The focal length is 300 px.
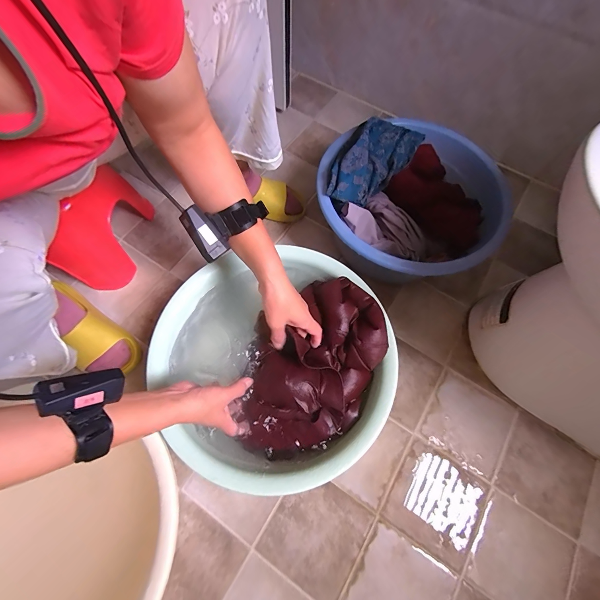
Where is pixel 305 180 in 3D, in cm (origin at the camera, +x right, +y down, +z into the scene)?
(1.5, -31.2, 77.7)

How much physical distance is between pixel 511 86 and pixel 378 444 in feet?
2.764

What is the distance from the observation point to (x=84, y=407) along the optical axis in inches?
11.65

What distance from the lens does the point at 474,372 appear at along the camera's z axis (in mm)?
604

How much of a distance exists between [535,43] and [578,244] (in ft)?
1.930

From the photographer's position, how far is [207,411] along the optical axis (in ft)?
1.248

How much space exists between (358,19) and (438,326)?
2.601ft

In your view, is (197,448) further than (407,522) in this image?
No

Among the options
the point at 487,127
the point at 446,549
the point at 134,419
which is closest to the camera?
the point at 134,419

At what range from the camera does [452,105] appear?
779mm

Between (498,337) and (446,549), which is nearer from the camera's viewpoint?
(446,549)

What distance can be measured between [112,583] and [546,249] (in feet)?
3.480

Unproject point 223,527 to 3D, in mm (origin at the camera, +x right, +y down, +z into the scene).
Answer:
(-126, 373, 485)

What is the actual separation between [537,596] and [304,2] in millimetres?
1322

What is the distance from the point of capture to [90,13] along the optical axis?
7.55 inches

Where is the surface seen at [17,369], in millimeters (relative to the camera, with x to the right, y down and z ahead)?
(-303, 75, 318)

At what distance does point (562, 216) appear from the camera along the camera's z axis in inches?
13.57

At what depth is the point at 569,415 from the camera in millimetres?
532

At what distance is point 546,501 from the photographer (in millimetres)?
520

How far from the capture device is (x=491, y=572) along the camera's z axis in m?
0.475

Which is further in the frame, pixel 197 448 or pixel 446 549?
pixel 446 549

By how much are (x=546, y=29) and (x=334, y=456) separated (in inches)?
35.79

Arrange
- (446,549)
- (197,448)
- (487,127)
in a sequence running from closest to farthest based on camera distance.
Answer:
(197,448), (446,549), (487,127)
